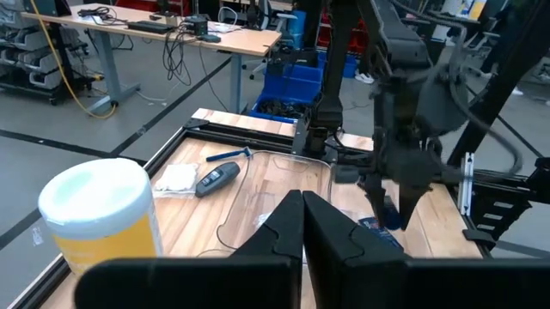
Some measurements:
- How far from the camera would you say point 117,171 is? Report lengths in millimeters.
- 330 millimeters.
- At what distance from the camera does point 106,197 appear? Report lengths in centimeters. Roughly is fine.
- 30 centimeters.
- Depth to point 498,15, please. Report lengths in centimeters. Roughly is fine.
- 343 centimeters.
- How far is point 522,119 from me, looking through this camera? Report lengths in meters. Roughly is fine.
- 3.51 meters.
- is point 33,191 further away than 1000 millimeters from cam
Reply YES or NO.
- YES.
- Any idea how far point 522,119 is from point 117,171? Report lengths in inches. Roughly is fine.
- 182 inches.
